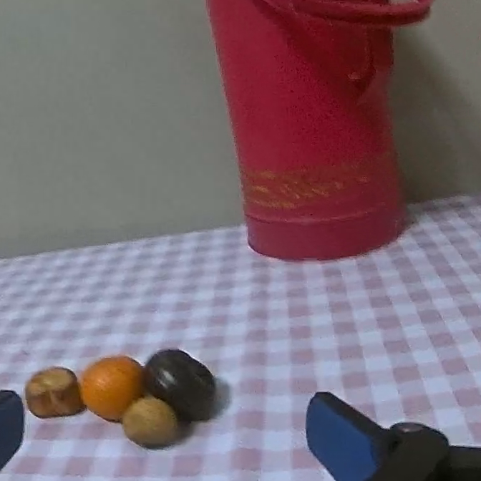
Please, the length of the dark brown fruit @ column 177, row 379? Don't use digits.

Four centimetres

Let's figure out how wide the dark brown fruit @ column 177, row 379 is. Don't use digits.

Three centimetres

Determine whether the small round yellow-green fruit @ column 149, row 421 is wider than 4 centimetres.

Nope

How much distance separates the camera from the dark brown fruit @ column 177, row 379? Don't use digits.

Twenty-seven centimetres

Report the point-to-point distance between the small round yellow-green fruit @ column 149, row 421 and the dark brown fruit @ column 177, row 379. Don't use digits.

Three centimetres

